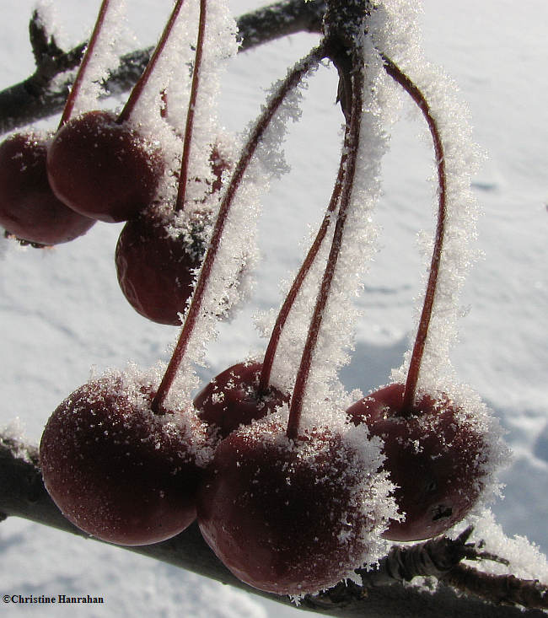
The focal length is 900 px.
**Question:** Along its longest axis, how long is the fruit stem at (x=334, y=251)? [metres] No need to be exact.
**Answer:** 0.03 metres.

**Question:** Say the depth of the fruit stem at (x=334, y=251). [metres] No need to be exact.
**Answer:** 0.08 metres.

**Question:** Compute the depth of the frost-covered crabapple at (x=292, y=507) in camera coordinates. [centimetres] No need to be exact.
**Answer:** 7 centimetres.

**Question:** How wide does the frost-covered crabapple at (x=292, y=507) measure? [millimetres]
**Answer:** 16 millimetres.

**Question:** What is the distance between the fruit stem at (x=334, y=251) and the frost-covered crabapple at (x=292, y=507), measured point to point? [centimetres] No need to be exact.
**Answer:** 2 centimetres.

